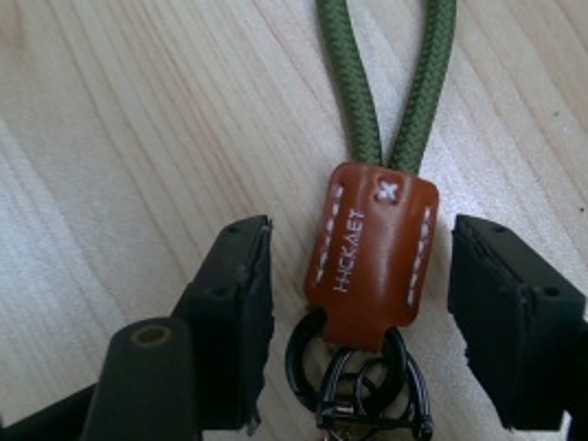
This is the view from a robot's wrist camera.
(1) Determine whether the orange tag is narrower than 1 centimetre. Yes or no?
Solution: No.
(2) I'm curious how long the orange tag is. In cm, please. Roughly is fine.
Solution: 4 centimetres.
